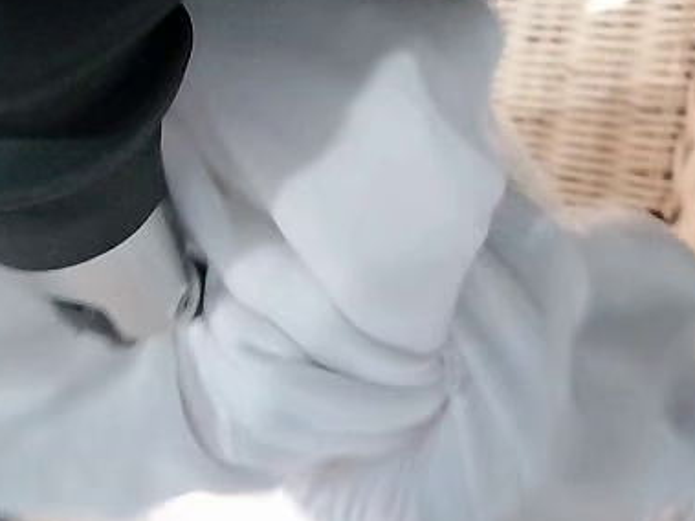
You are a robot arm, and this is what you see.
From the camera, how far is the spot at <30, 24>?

Roughly 5.4cm from the viewpoint.

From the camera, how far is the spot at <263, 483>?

Roughly 13.4cm from the viewpoint.

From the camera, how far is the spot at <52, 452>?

Roughly 12.8cm from the viewpoint.

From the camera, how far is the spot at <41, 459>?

Roughly 12.9cm from the viewpoint.

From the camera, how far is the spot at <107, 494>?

Roughly 13.3cm from the viewpoint.

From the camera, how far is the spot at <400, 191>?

Roughly 8.9cm from the viewpoint.

